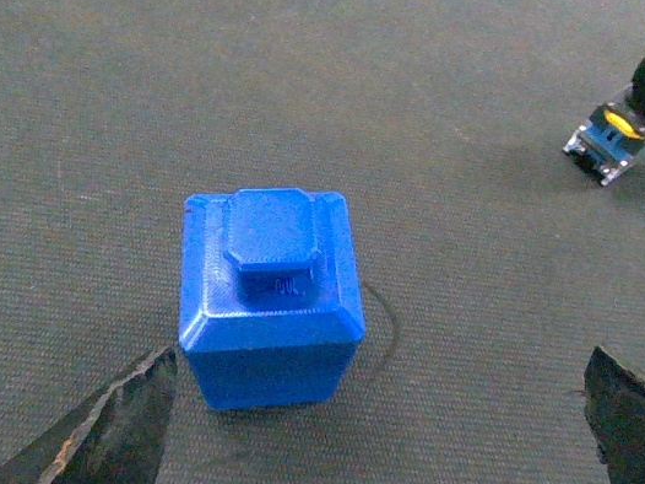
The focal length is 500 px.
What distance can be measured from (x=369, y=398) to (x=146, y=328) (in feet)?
0.296

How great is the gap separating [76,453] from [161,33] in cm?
27.3

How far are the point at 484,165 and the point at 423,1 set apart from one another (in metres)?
0.153

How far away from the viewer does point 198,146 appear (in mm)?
245

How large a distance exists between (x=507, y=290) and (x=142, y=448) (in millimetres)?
178

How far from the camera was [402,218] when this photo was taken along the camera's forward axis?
0.774 feet

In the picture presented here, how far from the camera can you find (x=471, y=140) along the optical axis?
0.894 feet

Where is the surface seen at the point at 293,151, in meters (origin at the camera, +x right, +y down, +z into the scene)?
(-0.014, -0.045, 0.251)

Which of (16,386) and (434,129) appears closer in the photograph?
(16,386)

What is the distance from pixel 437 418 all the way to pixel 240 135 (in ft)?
0.533

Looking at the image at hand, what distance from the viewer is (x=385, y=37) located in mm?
317

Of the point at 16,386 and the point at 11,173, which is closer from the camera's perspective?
the point at 16,386

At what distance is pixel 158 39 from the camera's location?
0.942ft

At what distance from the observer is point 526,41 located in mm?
336

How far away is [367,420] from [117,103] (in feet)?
0.645

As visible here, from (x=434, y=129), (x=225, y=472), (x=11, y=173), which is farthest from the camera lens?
(x=434, y=129)

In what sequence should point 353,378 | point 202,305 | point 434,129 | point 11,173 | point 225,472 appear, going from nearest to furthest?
point 202,305, point 225,472, point 353,378, point 11,173, point 434,129

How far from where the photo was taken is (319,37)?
30.7 cm

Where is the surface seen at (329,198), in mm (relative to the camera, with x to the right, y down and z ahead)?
(2, -13, 148)

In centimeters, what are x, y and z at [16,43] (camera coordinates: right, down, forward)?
(-16.3, -10.6, 27.1)

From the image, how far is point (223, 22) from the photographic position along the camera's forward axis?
0.304 metres

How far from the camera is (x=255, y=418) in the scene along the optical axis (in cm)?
17.9

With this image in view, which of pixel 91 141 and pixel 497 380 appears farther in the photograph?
pixel 91 141
